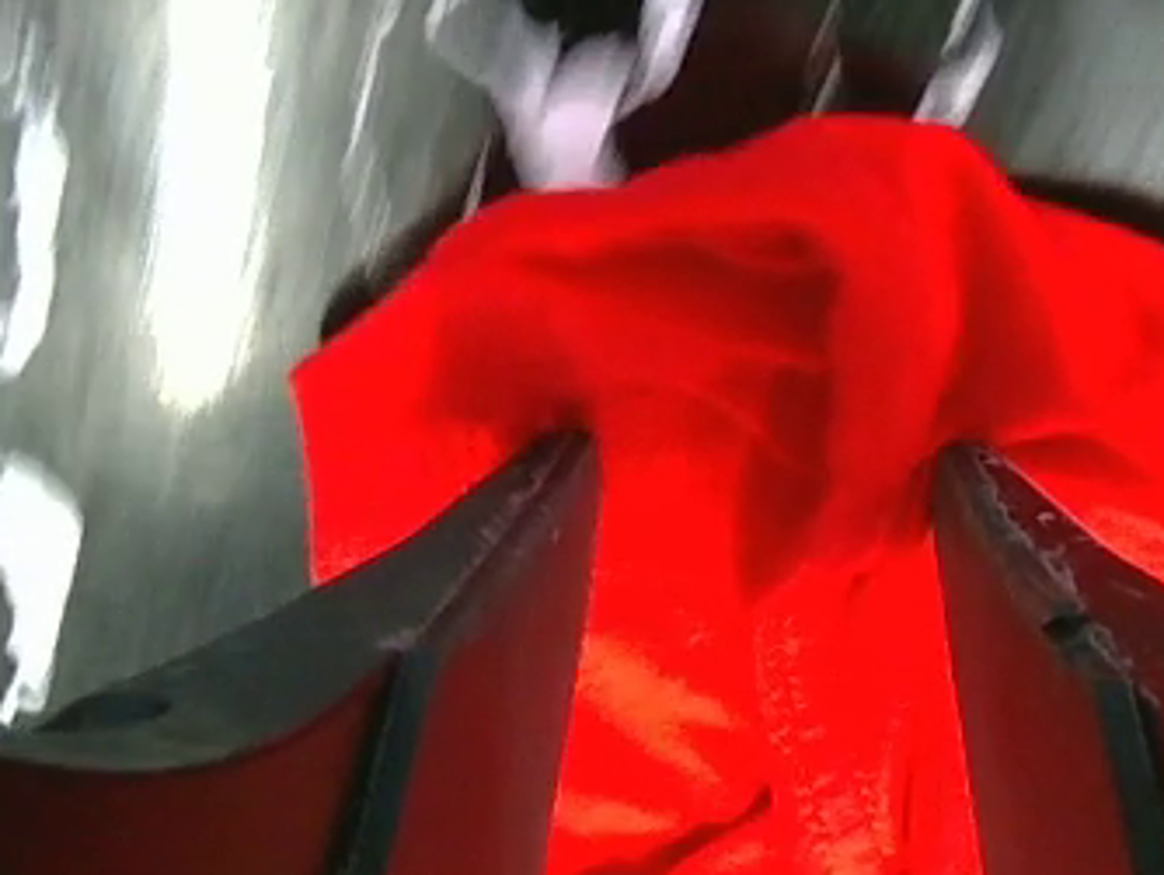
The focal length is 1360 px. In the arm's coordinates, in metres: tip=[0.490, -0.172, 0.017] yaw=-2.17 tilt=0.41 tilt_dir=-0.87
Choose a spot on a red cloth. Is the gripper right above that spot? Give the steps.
Red cloth: at (796, 312)
Spot straight below the gripper: (758, 467)
Gap right in the picture ≈ 0.004 m
Gap up in the picture ≈ 0.019 m
Picture right, in the arm's axes = (cos(yaw), sin(yaw)) = (cos(-2.17), sin(-2.17)) = (-0.564, -0.826)
Picture up, in the arm's axes = (-sin(yaw), cos(yaw)) = (0.826, -0.564)
Move = gap right × picture right + gap up × picture up = 0.004 × (-0.564, -0.826) + 0.019 × (0.826, -0.564) = (0.013, -0.014) m
Goal = tip + move = (0.490, -0.172) + (0.013, -0.014) = (0.503, -0.186) m
Distance to move = √(0.013² + (-0.014)²) = 0.019 m
Lined up (within 0.02 m)? 0.019 < 0.02, so yes
